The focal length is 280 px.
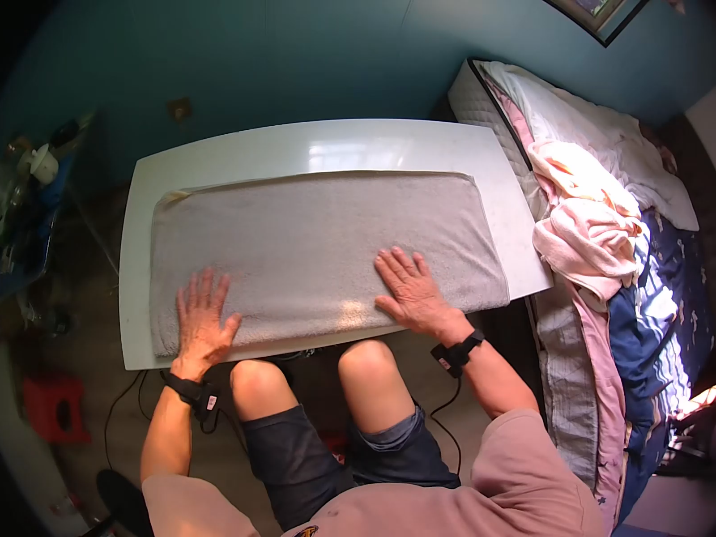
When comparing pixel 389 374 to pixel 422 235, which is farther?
pixel 422 235

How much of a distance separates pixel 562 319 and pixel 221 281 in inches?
29.05

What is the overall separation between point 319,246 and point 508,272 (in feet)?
1.310

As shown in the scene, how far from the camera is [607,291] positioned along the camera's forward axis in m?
0.411

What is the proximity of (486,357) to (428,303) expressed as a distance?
5.20 inches

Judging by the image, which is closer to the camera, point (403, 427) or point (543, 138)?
point (403, 427)

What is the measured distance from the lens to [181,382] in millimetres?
315

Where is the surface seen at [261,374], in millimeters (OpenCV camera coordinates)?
(-155, 165, 392)

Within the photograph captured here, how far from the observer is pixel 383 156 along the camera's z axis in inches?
59.56

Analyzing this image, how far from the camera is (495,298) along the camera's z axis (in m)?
0.493

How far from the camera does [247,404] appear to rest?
0.360 m

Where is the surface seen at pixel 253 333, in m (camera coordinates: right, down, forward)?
(-0.172, 0.104, 0.416)

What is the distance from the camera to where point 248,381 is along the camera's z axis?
38.0 cm

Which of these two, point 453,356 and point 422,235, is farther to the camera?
point 422,235

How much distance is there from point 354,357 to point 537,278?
1.484 feet

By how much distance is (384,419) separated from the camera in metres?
0.398

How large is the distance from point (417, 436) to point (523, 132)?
0.752 metres

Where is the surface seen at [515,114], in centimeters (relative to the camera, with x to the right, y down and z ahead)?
(42.4, -42.8, 57.4)

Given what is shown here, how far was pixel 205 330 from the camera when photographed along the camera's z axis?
38.2cm

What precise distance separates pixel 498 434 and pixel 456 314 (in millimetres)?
209

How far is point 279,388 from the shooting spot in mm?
400
